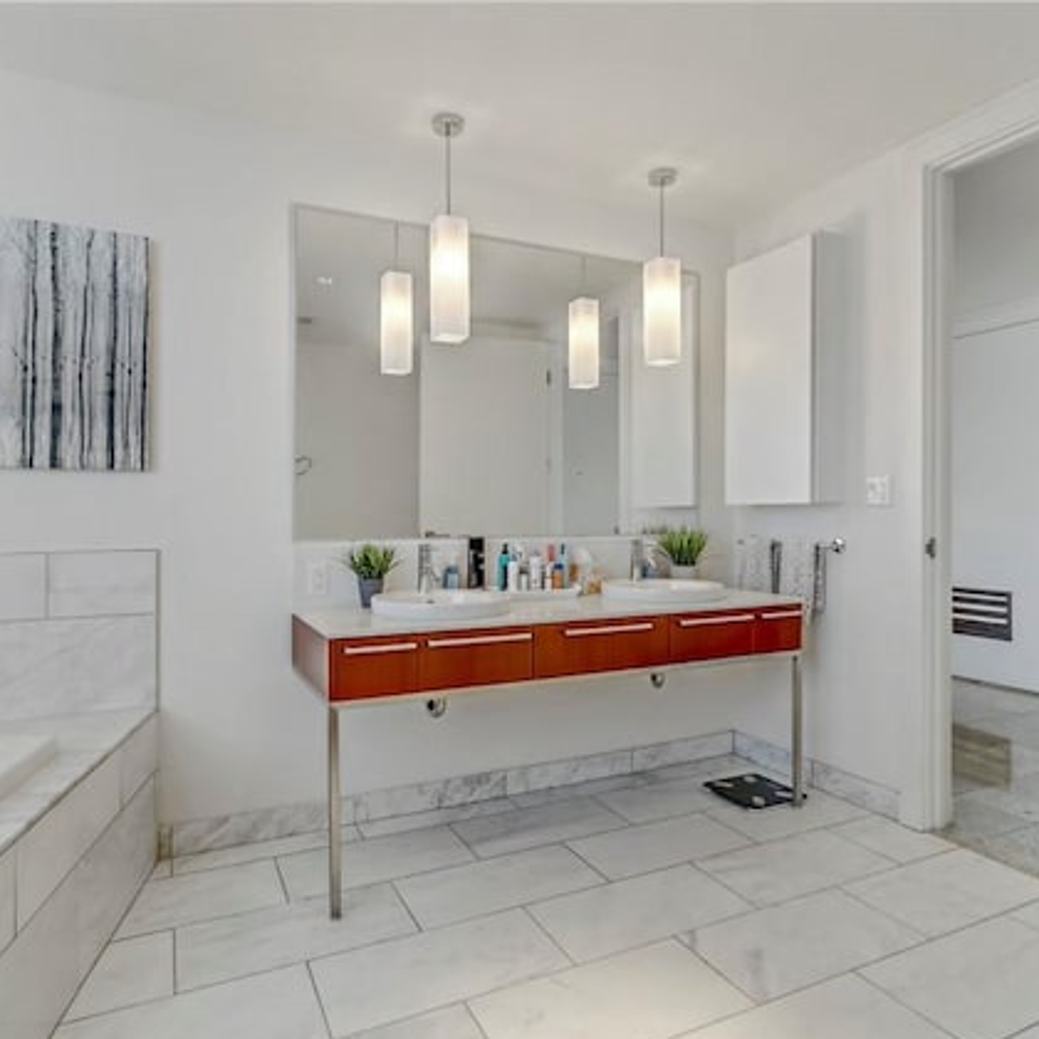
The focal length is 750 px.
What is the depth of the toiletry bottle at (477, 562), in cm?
275.8
